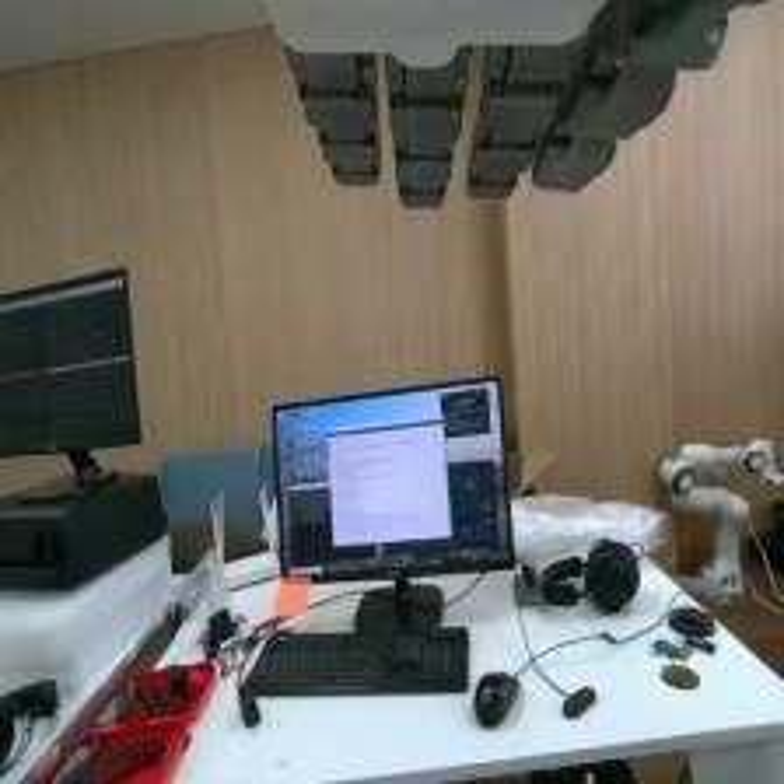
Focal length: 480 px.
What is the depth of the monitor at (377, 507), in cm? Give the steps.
Real size ~ 51.0 cm
Edges: (281, 514), (504, 498)
Size in the image = sqrt((504 - 281)**2 + (514 - 498)**2) = 224 px
Distance from the camera = focal length * real size / size in the image = 480 * 51.0 / 224 = 109.3 cm
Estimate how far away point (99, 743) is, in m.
0.818
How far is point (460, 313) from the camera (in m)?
2.678
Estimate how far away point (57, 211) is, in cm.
268.0
